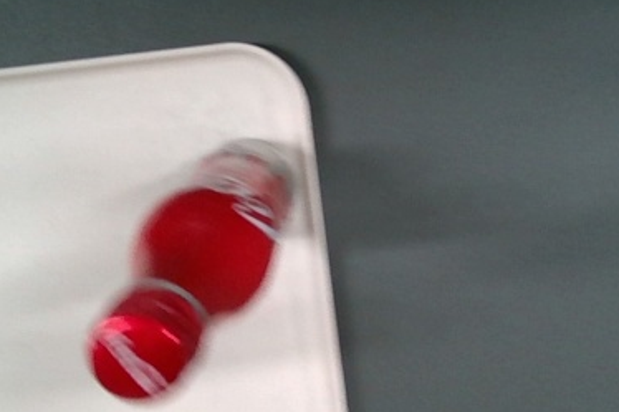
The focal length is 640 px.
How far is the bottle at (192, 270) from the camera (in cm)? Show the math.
Real size ≈ 4.3 cm
Edge pixels: (144, 226), (236, 310)
Size in the image = √((236 - 144)² + (310 - 226)²) = 125 px
Depth = focal length · real size / size in the image = 640 · 4.3 / 125 = 22.0 cm
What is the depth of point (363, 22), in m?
0.31
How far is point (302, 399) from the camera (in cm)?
37.3
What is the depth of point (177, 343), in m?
0.18
